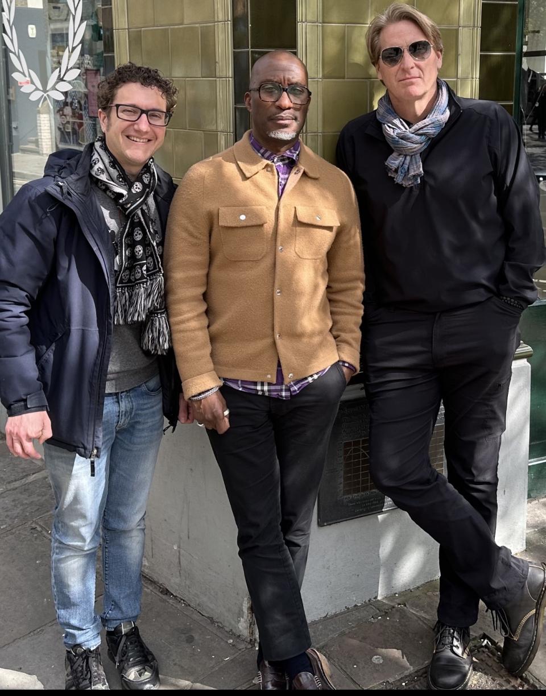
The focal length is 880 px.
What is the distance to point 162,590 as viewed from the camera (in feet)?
13.3

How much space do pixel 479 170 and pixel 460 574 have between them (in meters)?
1.51

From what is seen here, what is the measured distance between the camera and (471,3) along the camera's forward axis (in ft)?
12.2

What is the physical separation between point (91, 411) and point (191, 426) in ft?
2.84

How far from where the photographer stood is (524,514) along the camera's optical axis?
4242mm

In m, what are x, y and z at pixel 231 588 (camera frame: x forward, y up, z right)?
(3.68, -1.01, -0.17)

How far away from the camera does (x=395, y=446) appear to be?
325 centimetres

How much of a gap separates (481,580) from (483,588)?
35mm

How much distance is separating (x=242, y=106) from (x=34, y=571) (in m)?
2.37

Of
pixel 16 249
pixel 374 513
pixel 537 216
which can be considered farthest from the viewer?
pixel 374 513

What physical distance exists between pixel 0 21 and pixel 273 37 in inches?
104

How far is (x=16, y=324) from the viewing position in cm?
271

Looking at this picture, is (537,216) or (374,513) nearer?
(537,216)

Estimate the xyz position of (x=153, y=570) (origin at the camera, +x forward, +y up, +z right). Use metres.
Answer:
(4.12, -1.04, -0.56)

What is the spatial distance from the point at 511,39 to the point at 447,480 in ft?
6.44

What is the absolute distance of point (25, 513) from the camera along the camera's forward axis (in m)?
4.74

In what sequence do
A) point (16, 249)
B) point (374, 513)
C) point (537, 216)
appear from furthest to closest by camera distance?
point (374, 513) → point (537, 216) → point (16, 249)

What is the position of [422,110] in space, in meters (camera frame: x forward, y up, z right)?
(3.12, 0.84, 0.53)

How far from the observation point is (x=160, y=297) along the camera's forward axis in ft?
9.58

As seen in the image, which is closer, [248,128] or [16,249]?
[16,249]

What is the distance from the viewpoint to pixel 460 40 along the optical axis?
12.1 ft

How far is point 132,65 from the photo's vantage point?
2879mm
